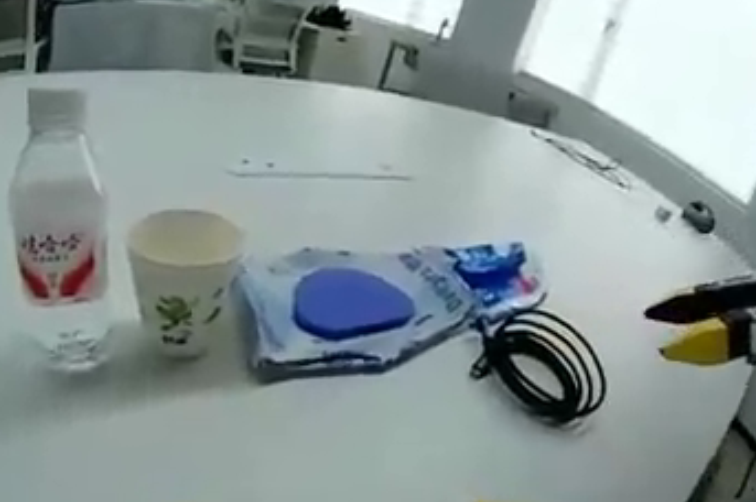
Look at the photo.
How long is the paper cup seen at [179, 243], as best you can tell (centimeters)? -> 9.7 cm.
